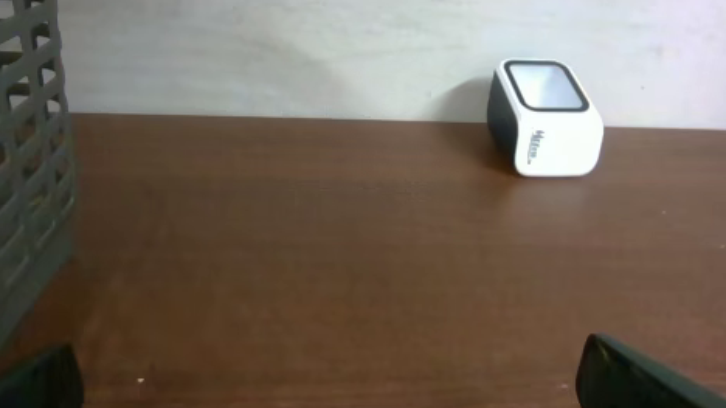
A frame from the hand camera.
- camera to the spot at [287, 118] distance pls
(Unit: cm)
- Roughly 62.2 cm from the viewpoint.
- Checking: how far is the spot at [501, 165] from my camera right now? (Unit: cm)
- 55.1 cm from the camera.
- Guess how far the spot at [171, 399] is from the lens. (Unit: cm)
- Around 27.9 cm.
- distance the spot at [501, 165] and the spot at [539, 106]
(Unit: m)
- Close to 0.072 m.
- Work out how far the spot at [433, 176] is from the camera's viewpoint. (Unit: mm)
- Somewhere near 520 mm.
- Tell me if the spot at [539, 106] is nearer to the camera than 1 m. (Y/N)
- Y.
